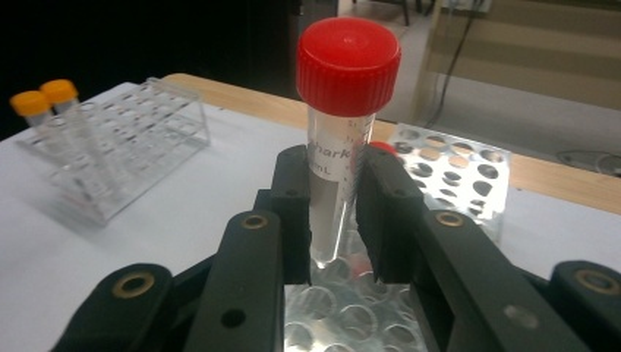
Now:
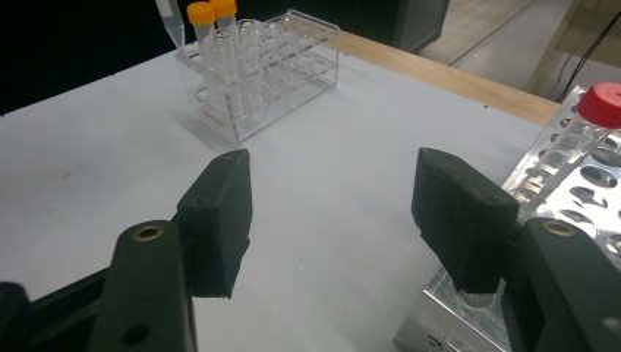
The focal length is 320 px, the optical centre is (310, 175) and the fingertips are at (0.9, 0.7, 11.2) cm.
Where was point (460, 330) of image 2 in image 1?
out of view
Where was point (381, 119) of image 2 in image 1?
[254, 170]
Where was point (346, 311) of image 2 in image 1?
out of view
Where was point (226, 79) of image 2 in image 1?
[74, 164]
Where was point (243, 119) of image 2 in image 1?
[109, 195]
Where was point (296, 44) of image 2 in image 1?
[157, 113]
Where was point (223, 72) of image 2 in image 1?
[72, 155]
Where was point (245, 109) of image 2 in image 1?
[108, 185]
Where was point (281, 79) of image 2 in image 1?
[149, 148]
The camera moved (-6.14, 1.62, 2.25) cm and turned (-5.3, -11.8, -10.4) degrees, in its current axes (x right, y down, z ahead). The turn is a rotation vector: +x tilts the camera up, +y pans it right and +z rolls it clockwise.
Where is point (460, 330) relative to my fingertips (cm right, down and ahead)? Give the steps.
In image 1: out of view, so can't triangulate
Depth: about 14.0 cm
Right of the camera: about 6.7 cm
Down from the camera: about 6.9 cm
Offset = (right, down, depth) - fingertips = (6.7, 6.9, 14.0) - (0.9, 0.7, 11.2) = (5.8, 6.2, 2.8) cm
Between the fingers? no
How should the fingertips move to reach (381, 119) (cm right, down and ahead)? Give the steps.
In image 1: (254, 170)
Lens distortion: small
With the camera's turn undone = (254, 170) rotated by (5.3, 11.8, 10.4) degrees = (324, 137)
Disparity in x = 324 - 381 = -57 px
Pixels from centre = 324 - 310 = 14 px
Depth = (focal length * move right - pixels from centre * move ahead) / disparity = (320 * (-6.14) - 14 * 2.25) / (-57) = (-1964.8 - 31.5) / (-57) = -1996.3 / (-57) = 35.0 cm
Right of the camera = (x - centre x) * depth / focal length = (381 - 310) * 35.0 / 320 = 7.8 cm
Down from the camera = (y - centre y) * depth / focal length = (119 - 175) * 35.0 / 320 = -6.1 cm
Offset = (right, down, depth) - fingertips = (7.8, -6.1, 35.0) - (0.9, 0.7, 11.2) = (6.9, -6.8, 23.8) cm
Between the fingers? no
